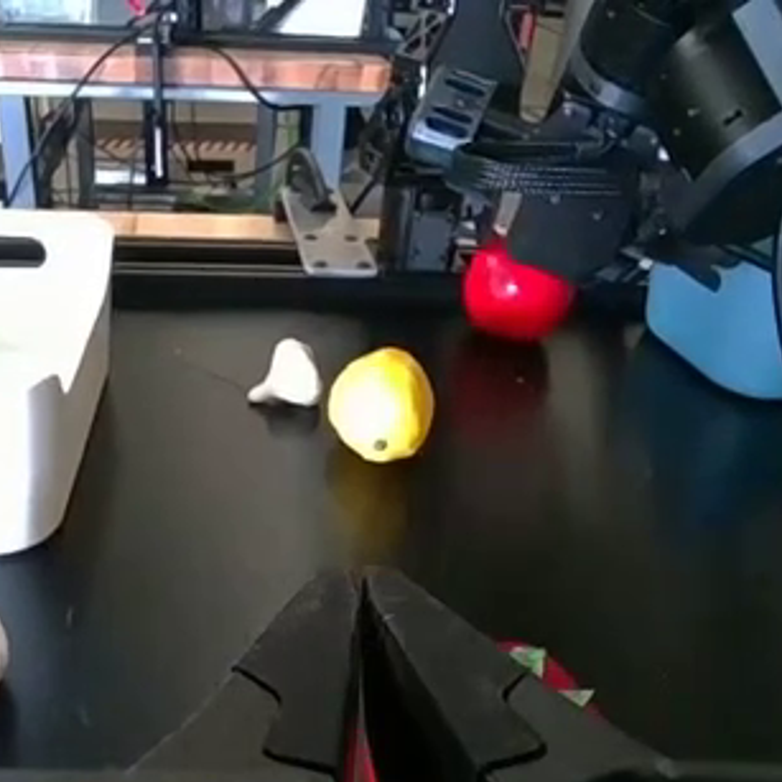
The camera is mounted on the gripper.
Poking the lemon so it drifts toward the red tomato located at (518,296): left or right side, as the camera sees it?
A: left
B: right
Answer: A
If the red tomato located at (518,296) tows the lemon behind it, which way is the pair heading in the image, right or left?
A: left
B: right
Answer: B
